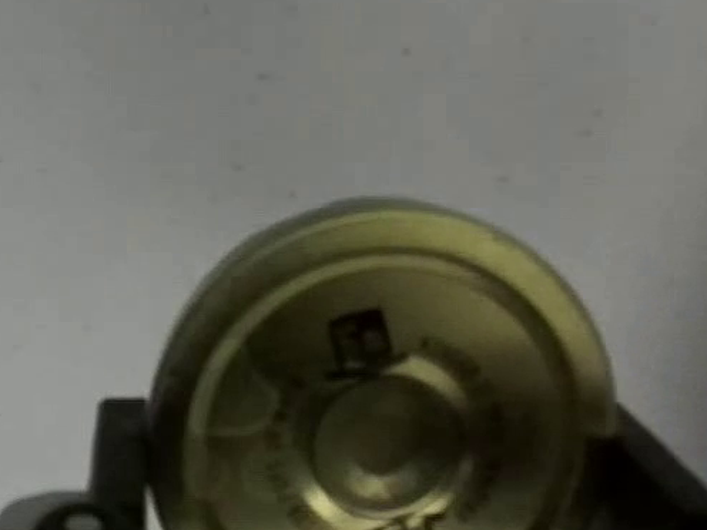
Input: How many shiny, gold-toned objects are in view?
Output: Just one.
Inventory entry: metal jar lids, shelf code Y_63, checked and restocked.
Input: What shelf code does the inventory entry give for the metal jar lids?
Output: The shelf code is Y_63.
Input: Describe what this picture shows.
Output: A blurry close-up shows a shiny yellowish metallic object with dark markings, between dark gripper parts, against a plain grey surface.
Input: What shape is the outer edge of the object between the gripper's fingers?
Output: Its outer edge is round.
Input: Can you tell how far the surface at (253, 124) is from the camera?
Output: About 20.1 centimetres.
